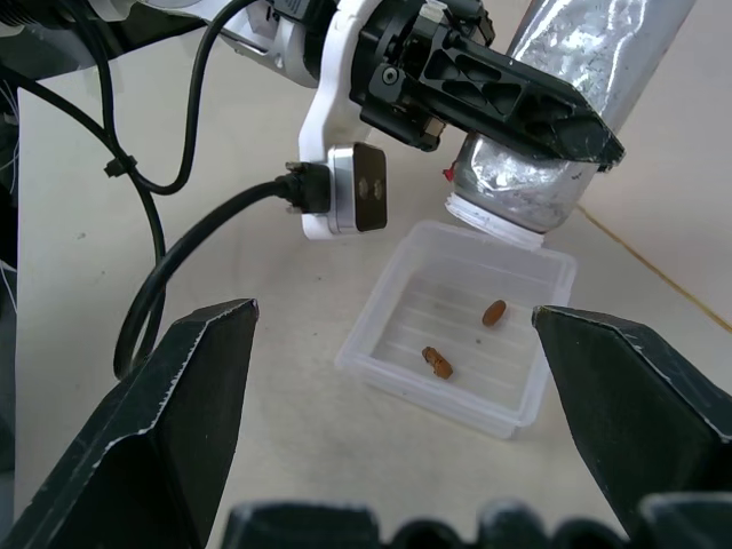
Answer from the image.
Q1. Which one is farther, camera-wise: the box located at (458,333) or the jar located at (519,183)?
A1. The box.

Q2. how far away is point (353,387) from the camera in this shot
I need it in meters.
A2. Approx. 0.259 meters.

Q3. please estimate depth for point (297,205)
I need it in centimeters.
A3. Approx. 17.1 centimeters.

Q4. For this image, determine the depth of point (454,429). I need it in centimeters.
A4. Approx. 23.7 centimeters.

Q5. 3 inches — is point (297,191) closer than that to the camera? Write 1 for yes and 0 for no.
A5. 0

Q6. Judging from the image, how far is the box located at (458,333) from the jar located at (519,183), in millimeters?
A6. Approx. 131 millimeters.

